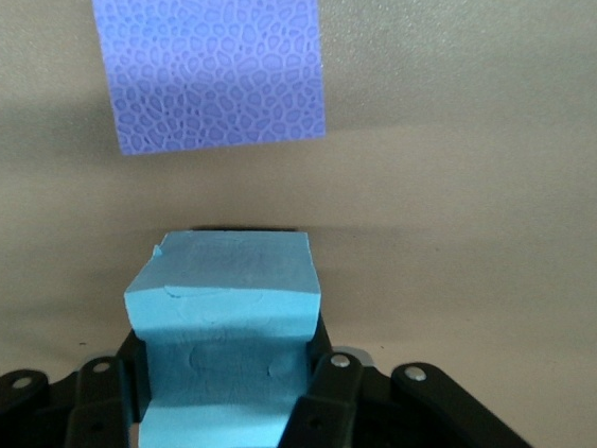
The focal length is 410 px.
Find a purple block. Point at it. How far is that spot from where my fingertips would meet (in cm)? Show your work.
Where the fingertips would meet: at (233, 344), depth ≈ 16.4 cm
Purple block: at (204, 39), depth ≈ 10.0 cm
Forward = object depth − fingertip depth = 10.0 − 16.4 = -6.4 cm
Right of the fingertips ≈ -0.3 cm
Down from the fingertips ≈ -9.7 cm
Straight-line distance = √(forward² + right² + down²) = √((-6.4)² + (-0.3)² + (-9.7)²) = 11.6 cm
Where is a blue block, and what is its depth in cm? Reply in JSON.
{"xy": [224, 338], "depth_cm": 12.8}
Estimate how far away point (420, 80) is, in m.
0.156
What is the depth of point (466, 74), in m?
0.155
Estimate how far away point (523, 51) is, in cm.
15.2
